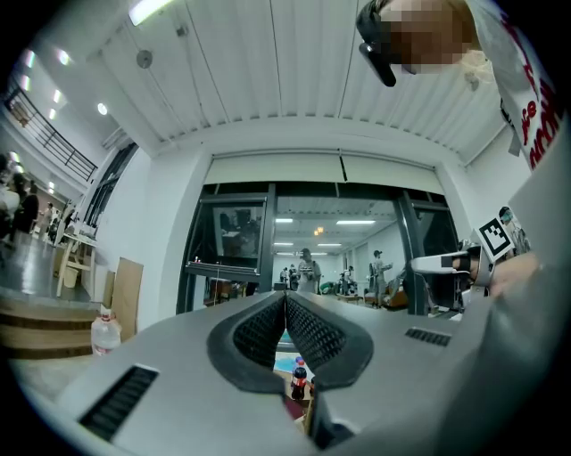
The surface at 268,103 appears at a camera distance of 1.31 metres.
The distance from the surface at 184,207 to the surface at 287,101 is 1.74 metres.
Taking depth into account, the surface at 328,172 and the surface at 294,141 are 0.58 metres apart.
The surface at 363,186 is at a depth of 1.75 metres.
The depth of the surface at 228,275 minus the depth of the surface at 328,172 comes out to -0.28 metres.
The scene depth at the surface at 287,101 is 1.29 metres.
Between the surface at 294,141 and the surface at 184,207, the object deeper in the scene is the surface at 294,141.
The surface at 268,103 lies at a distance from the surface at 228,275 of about 2.02 metres.
